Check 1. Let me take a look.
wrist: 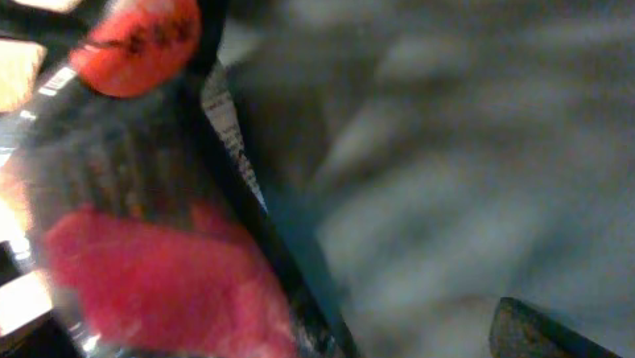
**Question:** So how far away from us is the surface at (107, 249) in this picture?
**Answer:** 7.7 cm.

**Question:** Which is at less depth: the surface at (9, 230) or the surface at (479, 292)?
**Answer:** The surface at (9, 230).

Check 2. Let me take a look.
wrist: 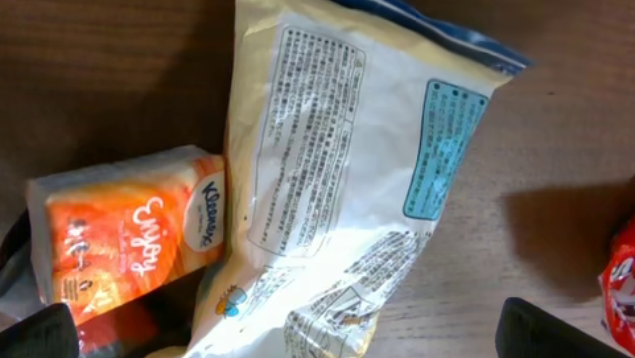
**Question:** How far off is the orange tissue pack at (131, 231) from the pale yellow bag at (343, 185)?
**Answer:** 8.1 cm.

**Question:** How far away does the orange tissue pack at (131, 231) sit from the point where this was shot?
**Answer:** 15.3 cm.

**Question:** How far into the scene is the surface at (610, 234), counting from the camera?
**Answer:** 29.1 cm.

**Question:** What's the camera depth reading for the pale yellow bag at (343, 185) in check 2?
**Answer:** 16.6 cm.

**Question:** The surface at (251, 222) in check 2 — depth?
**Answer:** 16.7 cm.

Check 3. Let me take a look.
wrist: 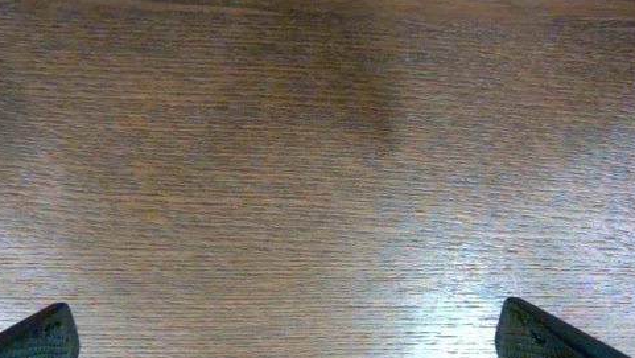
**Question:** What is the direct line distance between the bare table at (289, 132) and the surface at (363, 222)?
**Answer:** 3.6 cm.

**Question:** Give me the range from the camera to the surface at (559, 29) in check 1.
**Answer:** 8.4 cm.

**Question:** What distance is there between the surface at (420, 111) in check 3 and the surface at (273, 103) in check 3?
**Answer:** 4.1 cm.

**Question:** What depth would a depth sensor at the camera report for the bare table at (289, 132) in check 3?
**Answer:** 12.1 cm.

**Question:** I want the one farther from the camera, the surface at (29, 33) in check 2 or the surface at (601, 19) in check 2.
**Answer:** The surface at (601, 19) in check 2.

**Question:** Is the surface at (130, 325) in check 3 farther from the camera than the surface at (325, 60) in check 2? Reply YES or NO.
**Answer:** NO.

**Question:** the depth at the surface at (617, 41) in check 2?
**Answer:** 23.4 cm.

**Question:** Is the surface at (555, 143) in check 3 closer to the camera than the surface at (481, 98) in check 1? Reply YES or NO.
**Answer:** NO.

